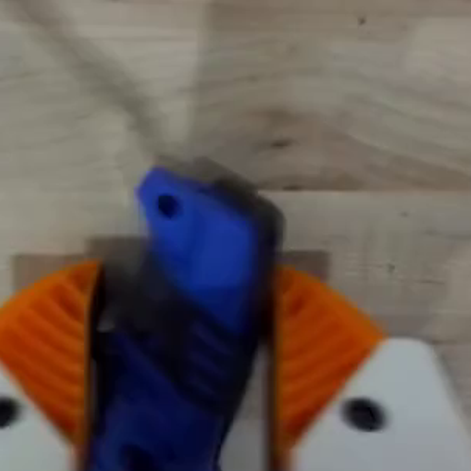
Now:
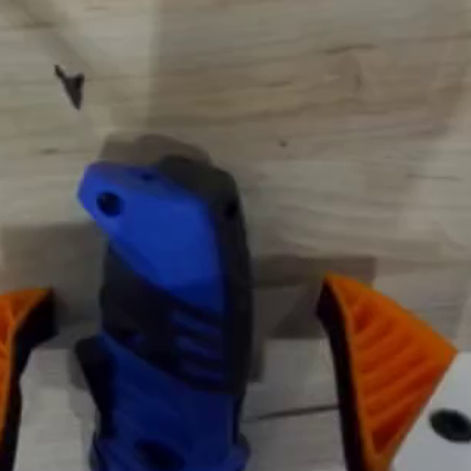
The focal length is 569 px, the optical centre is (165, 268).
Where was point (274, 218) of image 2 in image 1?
[335, 126]
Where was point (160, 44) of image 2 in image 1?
out of view
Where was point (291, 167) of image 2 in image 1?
[359, 70]
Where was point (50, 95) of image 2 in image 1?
out of view
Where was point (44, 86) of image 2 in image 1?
out of view
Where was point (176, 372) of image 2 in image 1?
moved
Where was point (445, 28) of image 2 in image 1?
out of view
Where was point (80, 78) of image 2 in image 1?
out of view
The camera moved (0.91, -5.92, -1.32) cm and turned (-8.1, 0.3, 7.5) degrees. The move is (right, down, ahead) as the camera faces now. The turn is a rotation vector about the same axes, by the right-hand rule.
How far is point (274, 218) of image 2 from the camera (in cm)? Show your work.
Match in image 1: (335, 126)
Lens distortion: small
Corrected for the turn = (335, 126) rotated by (8.1, -0.3, -7.5) degrees = (314, 15)
Parallax in y = 15 - 218 = -203 px
Pixels from centre = 15 - 268 = -253 px
Depth = (focal length * move down - pixels from centre * move ahead) / parallax = (569 * (-5.92) - (-253) * (-1.32)) / (-203) = (-3368.48 - 333.96) / (-203) = -3702.44 / (-203) = 18.2 cm
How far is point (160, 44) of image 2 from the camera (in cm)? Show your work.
Match in image 1: out of view, so can't triangulate
Depth: about 15.5 cm
